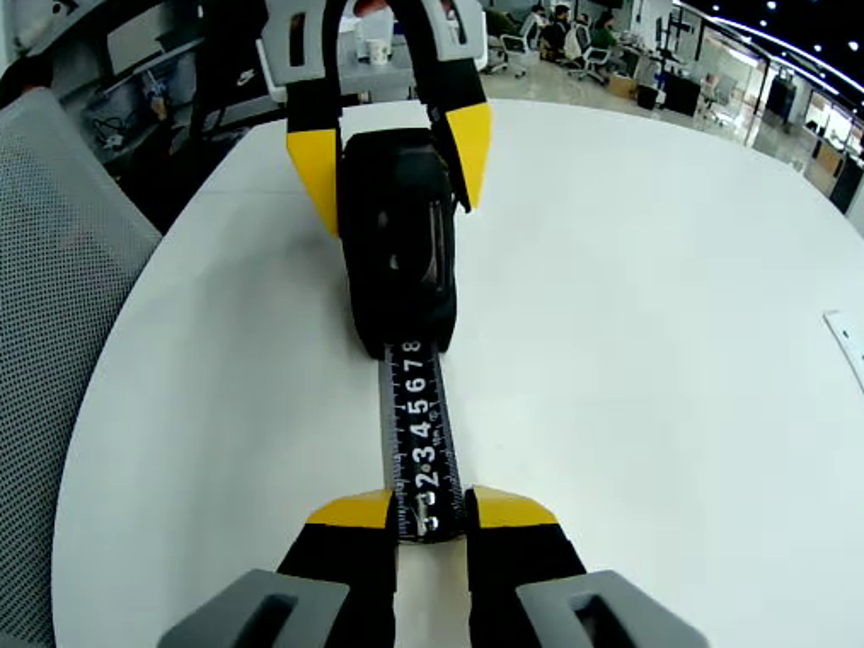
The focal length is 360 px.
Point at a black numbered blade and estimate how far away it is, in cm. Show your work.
Position in the image: (416, 430)
Edge pixels: (388, 446), (451, 437)
Apparent size = √((451 − 388)² + (446 − 437)²) = 64 px
True size ≈ 2.3 cm
Depth = focal length × true size / apparent size = 360 × 2.3 / 64 = 12.9 cm
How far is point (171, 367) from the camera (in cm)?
16.5
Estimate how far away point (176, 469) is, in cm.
12.8
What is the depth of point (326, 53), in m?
0.11
